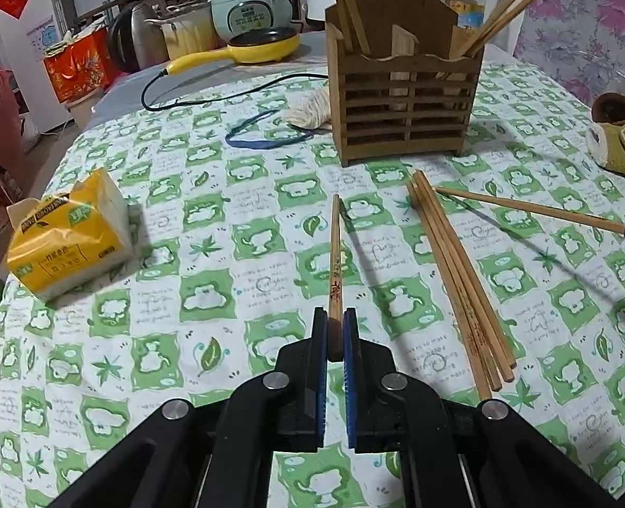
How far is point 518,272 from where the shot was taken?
8.90 inches

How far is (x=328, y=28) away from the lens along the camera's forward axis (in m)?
0.25

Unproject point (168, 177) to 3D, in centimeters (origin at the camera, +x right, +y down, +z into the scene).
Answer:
(-16.2, -8.3, 33.0)

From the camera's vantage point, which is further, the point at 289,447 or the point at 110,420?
the point at 110,420

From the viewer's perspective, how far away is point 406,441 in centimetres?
6.1

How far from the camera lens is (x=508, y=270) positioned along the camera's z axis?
229 millimetres

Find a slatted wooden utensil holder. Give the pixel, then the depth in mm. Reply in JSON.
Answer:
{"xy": [404, 88], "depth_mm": 259}

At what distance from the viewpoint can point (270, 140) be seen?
1.141ft

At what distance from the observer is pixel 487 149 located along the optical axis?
325 mm

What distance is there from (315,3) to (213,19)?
28.1 centimetres

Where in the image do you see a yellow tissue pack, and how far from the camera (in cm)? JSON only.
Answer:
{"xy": [69, 236], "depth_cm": 21.5}

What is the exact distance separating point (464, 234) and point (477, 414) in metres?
0.22

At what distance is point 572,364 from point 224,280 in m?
0.28

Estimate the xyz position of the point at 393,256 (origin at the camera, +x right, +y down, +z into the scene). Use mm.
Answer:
(63, 2, 248)

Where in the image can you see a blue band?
(270,136)

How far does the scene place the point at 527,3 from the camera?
16.0 centimetres

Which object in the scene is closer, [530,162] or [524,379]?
[524,379]

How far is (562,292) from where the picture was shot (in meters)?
0.21

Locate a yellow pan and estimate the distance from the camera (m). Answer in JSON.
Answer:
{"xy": [259, 46], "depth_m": 0.517}

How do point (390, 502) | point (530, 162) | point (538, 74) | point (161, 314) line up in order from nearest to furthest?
point (390, 502) < point (161, 314) < point (530, 162) < point (538, 74)

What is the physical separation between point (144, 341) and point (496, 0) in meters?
1.12
